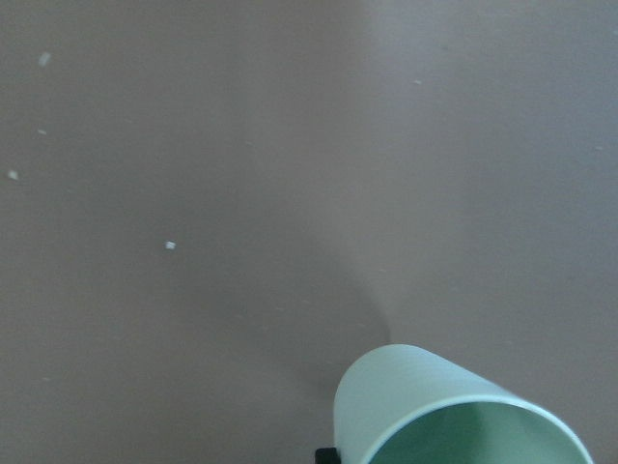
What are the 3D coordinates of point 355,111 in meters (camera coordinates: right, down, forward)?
(0.024, -0.063, 0.230)

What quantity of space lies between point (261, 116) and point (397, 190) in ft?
0.259

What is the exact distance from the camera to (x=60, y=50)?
0.726ft

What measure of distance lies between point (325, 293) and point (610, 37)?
0.668 feet

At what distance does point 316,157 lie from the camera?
0.751 feet

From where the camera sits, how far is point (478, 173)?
0.234 meters

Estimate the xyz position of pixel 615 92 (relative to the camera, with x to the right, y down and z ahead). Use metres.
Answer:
(0.163, -0.076, 0.238)

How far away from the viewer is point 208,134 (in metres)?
0.226

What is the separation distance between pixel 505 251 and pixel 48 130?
0.239 m

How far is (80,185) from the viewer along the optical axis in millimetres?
222

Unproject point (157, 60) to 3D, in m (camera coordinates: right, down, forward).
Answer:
(-0.076, -0.087, 0.224)

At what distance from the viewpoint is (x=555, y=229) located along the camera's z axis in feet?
0.775

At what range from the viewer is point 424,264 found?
0.761 feet

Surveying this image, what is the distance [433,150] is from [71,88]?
0.184m

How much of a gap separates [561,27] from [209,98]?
188 mm

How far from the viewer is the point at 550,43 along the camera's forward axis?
0.773ft

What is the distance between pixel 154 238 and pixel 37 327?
72mm

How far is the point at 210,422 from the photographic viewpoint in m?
0.225
